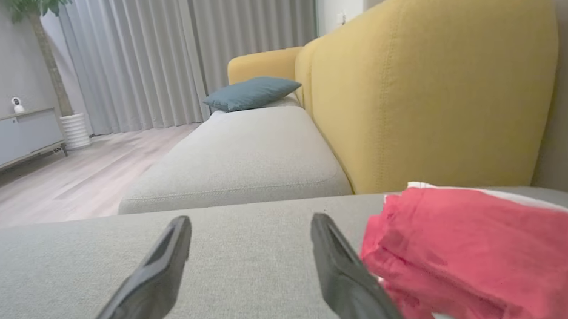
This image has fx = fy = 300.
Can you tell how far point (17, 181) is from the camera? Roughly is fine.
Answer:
2.15 m
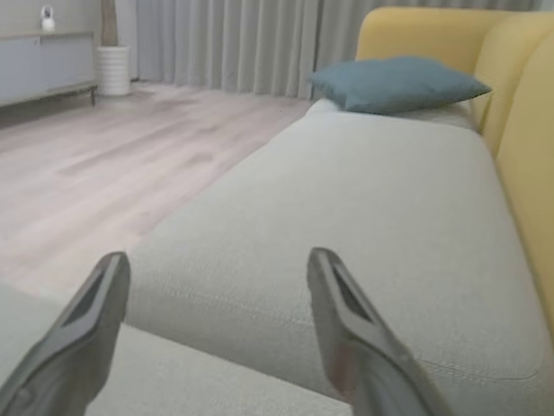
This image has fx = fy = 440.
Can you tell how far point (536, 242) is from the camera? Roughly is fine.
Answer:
0.76 m
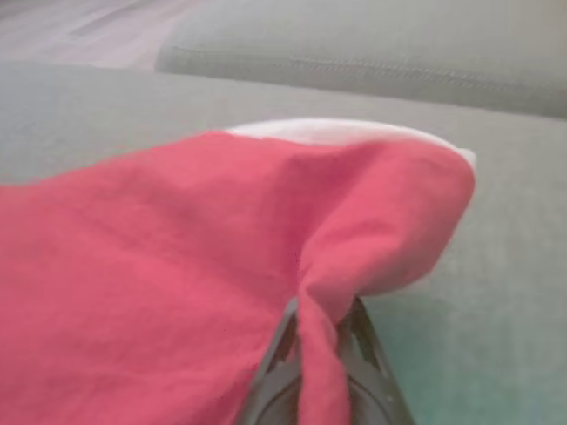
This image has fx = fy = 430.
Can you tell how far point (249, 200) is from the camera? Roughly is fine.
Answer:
0.11 m
